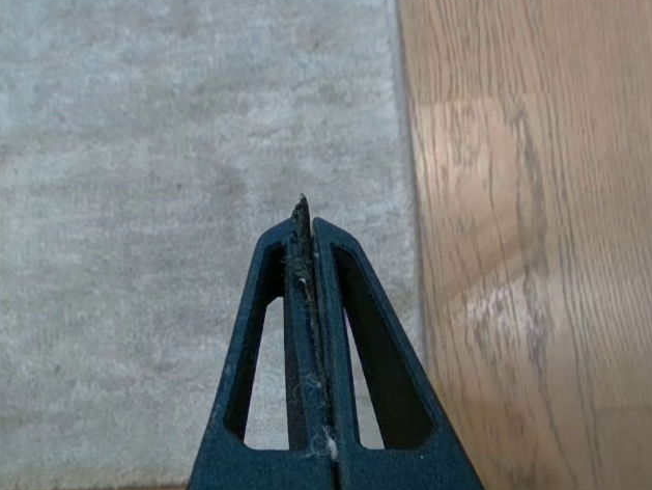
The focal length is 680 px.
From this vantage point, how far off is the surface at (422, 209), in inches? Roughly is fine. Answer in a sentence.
In this image, the depth of the surface at (422, 209) is roughly 26 in.
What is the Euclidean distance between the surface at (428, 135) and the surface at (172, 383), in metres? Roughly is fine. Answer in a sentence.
The distance of the surface at (428, 135) from the surface at (172, 383) is about 0.34 m.
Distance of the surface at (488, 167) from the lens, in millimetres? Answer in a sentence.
Along the camera's viewing axis, the surface at (488, 167) is 660 mm out.
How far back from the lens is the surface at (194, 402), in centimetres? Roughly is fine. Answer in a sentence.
The distance between the lens and the surface at (194, 402) is 60 cm.
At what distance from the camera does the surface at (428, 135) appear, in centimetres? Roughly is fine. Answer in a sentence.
The surface at (428, 135) has a depth from the camera of 66 cm.
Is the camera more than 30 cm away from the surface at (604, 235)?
Yes
